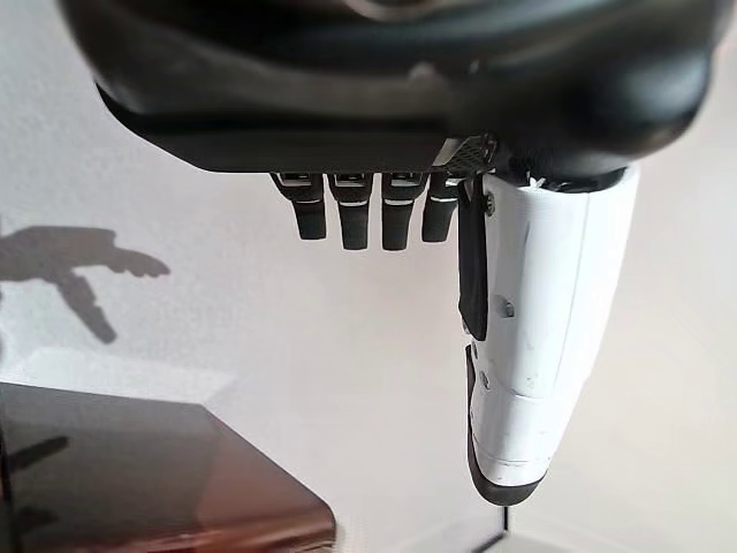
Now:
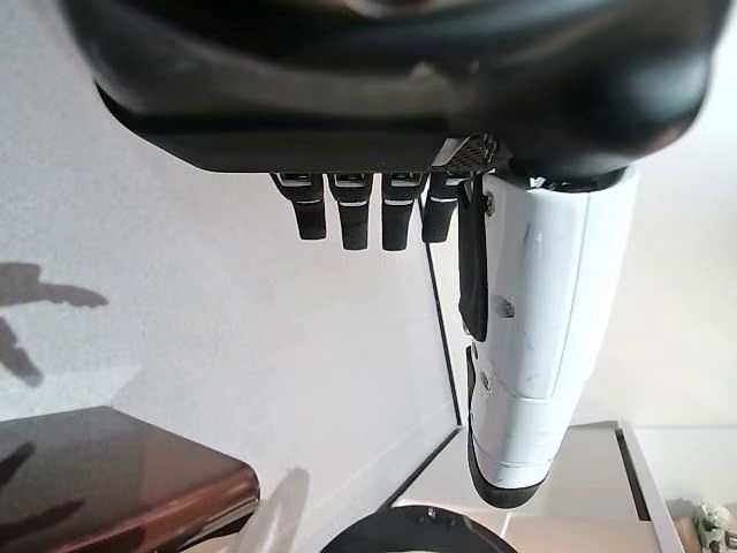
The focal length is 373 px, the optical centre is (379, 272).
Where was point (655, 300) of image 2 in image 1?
out of view
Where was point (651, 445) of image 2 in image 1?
out of view
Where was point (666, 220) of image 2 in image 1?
out of view
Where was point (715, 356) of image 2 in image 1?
out of view
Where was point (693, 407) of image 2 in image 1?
out of view
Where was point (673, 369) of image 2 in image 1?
out of view
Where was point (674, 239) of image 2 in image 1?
out of view
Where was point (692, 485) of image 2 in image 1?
out of view
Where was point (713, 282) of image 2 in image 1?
out of view
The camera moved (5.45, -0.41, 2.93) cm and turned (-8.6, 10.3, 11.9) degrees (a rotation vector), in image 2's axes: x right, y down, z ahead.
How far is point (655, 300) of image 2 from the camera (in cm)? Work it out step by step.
In image 1: out of view, so can't triangulate
Depth by eye ≈ 151.6 cm
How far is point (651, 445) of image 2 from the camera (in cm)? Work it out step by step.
In image 1: out of view, so can't triangulate
Depth by eye ≈ 166.9 cm
